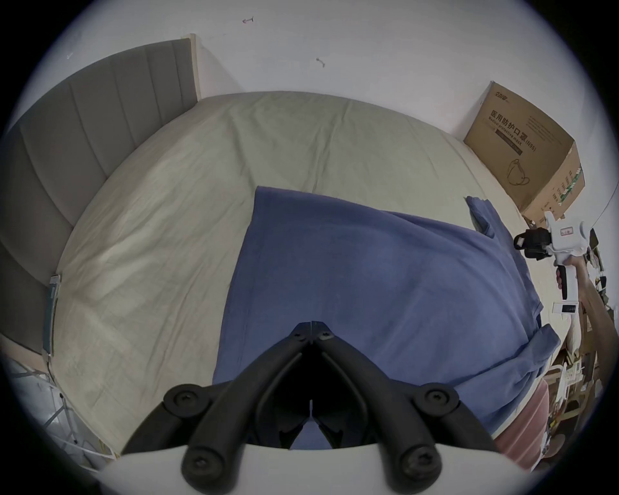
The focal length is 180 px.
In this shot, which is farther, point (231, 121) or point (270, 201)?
point (231, 121)

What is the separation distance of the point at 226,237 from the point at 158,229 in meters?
0.111

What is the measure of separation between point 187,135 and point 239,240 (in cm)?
39.2

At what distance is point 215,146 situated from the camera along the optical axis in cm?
30.8

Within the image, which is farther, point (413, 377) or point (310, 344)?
point (413, 377)

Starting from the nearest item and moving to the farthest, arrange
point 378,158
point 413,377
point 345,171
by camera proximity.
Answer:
point 413,377, point 345,171, point 378,158

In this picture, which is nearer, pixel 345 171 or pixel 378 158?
pixel 345 171

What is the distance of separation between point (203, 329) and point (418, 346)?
0.220 m

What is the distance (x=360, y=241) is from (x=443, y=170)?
1.319 ft

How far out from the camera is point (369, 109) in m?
0.588

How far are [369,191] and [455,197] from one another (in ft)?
0.785

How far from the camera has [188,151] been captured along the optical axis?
0.298m

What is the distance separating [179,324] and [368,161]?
393 millimetres

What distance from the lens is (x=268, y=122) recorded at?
1.274ft

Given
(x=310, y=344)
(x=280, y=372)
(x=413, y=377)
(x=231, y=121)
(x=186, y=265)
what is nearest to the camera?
(x=280, y=372)

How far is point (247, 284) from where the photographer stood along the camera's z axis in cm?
17.5

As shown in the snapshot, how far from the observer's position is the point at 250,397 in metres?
0.047

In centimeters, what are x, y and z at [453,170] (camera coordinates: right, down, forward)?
(42.5, -23.1, 40.1)

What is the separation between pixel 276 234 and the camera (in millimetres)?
209

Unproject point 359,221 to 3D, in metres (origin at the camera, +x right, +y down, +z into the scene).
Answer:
(0.062, -0.034, 0.220)

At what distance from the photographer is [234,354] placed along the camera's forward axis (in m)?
0.138

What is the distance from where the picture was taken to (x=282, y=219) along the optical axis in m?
0.220

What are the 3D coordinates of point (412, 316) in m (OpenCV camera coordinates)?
(0.113, 0.075, 0.172)
